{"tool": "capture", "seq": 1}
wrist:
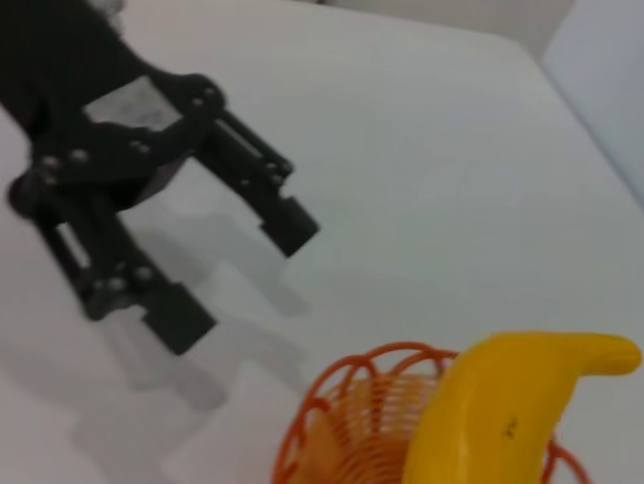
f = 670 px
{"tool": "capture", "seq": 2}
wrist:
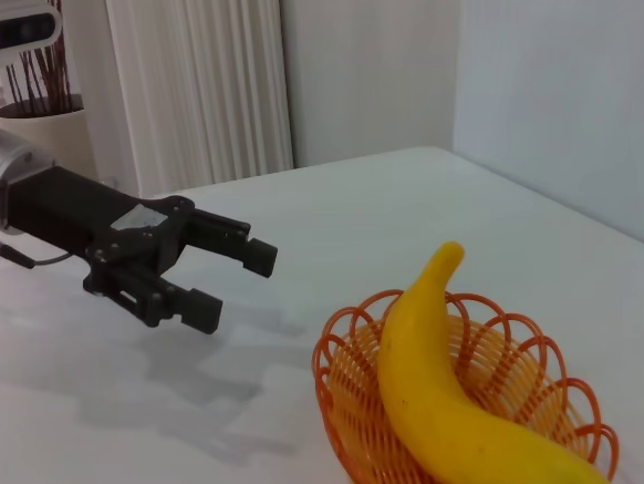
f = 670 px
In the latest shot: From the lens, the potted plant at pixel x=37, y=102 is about 2112 mm away.
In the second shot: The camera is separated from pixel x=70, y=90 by 2061 mm.
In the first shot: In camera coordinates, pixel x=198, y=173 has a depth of 370 mm.
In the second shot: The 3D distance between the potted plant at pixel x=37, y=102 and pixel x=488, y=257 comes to 1941 mm.
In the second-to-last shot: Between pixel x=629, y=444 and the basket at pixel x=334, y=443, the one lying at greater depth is pixel x=629, y=444.
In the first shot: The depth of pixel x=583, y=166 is 492 mm.
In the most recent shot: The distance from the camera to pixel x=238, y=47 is 1926 mm.
